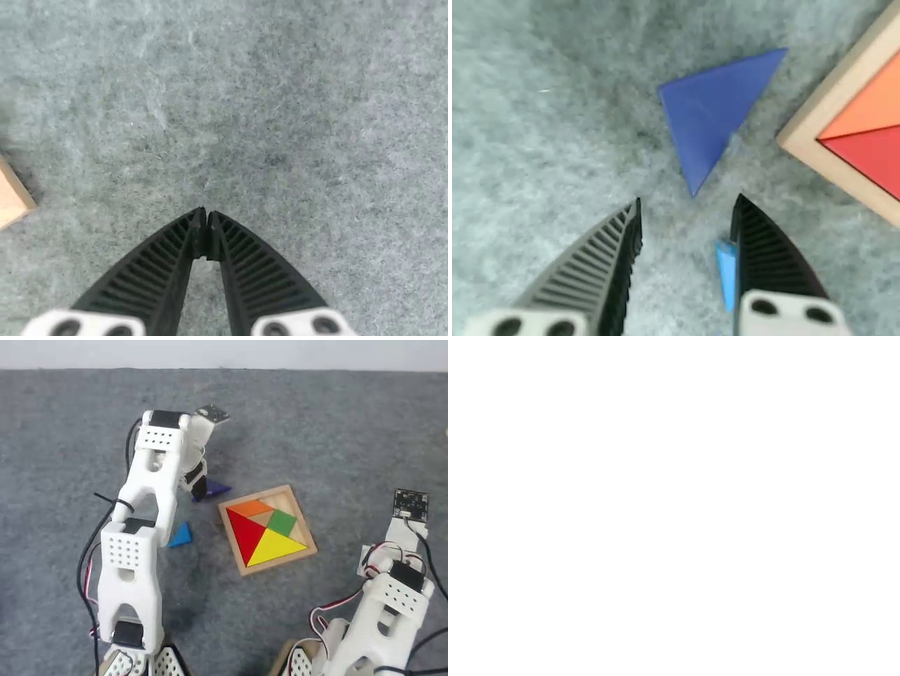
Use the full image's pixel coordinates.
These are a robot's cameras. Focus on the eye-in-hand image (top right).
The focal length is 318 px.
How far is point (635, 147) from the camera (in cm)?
13.1
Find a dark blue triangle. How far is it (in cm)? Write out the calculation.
Pixel: (714, 106)
Opposite edges: (674, 80), (742, 123)
Apparent size = sqrt((742 - 674)^2 + (123 - 80)^2) = 80 px
Actual size ≈ 3.2 cm
Distance = focal length * actual size / apparent size = 318 * 3.2 / 80 = 12.7 cm
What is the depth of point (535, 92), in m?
0.120
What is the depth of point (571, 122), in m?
0.125
